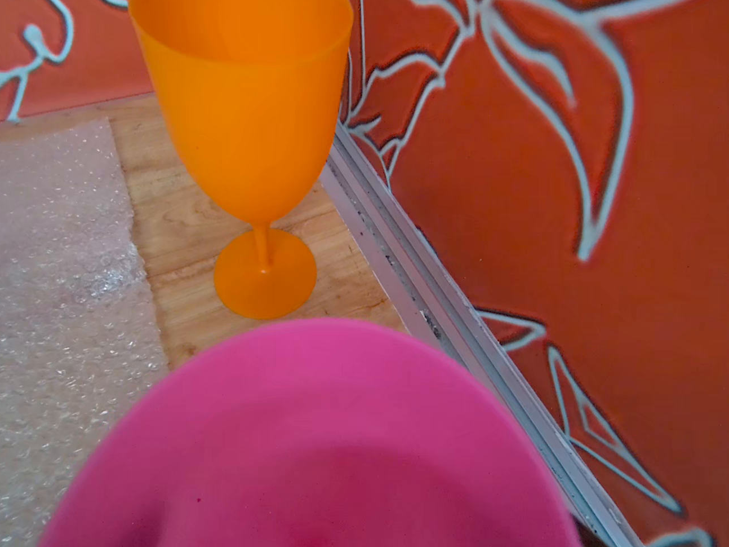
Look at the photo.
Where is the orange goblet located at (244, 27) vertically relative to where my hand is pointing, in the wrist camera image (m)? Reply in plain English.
In the wrist view, the vertical jog that puts the tool tip in line with the orange goblet located at (244, 27) is 0.113 m up.
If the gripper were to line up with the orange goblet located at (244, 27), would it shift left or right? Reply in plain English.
In this image, the orange goblet located at (244, 27) sits on the gripper's left.
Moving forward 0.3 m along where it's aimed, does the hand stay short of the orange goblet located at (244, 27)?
Nope
